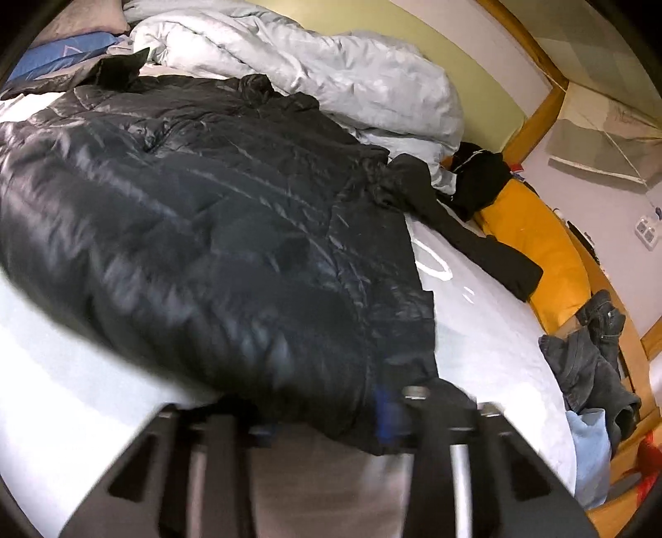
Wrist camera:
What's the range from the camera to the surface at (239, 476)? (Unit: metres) 0.047 m
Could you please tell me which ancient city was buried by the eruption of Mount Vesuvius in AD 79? Pompeii was buried by that eruption, along with nearby towns such as Herculaneum.
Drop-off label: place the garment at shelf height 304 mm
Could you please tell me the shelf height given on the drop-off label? 304 mm
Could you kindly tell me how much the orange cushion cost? I can't tell from the photo.
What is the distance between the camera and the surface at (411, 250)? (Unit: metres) 0.266 m
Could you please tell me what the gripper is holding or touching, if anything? The edge of a black puffy jacket
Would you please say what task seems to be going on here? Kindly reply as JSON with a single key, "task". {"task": "handling or folding a black jacket on a bed"}
